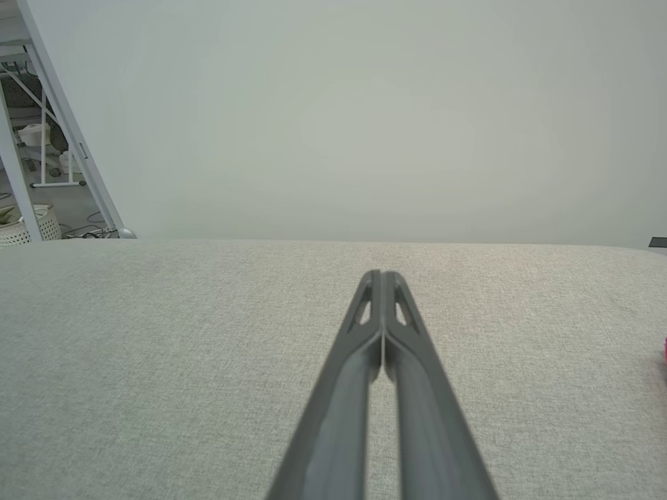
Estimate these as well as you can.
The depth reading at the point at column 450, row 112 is 530 mm.
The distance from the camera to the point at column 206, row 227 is 817 mm.
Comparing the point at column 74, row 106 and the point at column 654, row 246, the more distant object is the point at column 74, row 106.
